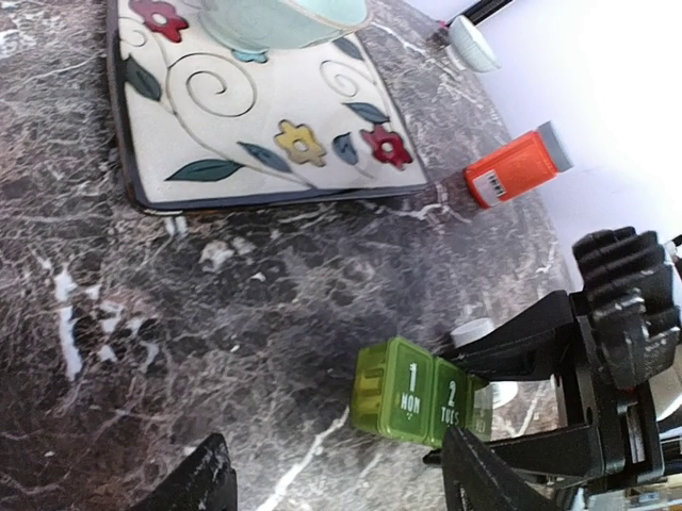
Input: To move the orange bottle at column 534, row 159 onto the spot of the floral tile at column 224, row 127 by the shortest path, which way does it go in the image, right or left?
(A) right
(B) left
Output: B
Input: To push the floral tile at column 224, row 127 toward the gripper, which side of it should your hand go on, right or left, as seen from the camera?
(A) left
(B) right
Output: A
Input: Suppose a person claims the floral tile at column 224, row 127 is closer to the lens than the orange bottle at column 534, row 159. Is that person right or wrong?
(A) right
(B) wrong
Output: A
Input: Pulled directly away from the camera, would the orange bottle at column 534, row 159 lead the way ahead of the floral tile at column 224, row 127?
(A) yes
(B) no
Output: A
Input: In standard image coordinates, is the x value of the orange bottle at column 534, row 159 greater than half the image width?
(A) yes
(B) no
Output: A
